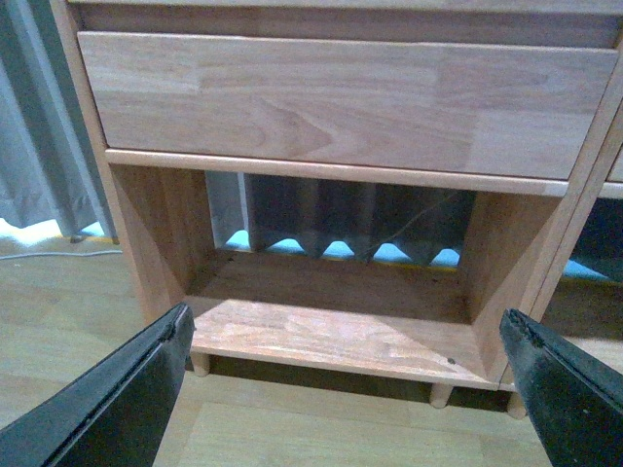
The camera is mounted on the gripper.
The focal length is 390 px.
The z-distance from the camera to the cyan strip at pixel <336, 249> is 0.979 metres.
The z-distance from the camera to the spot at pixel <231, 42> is 0.391 metres.
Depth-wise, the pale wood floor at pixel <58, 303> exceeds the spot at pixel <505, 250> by 0.524 metres.
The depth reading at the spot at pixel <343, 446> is 0.685 metres.
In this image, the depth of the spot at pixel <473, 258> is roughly 0.690 metres.
